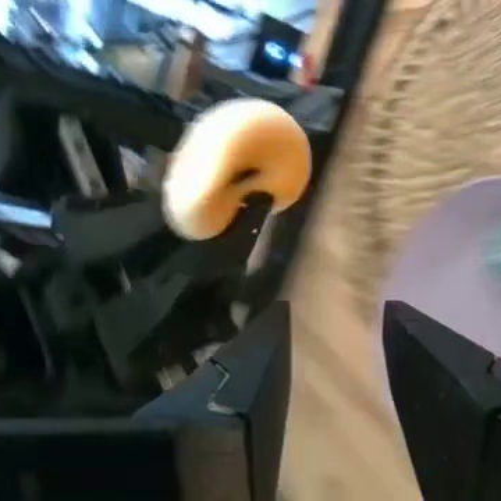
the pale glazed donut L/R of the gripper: left
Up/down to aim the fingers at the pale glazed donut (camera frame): up
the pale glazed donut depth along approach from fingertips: 4.6 cm
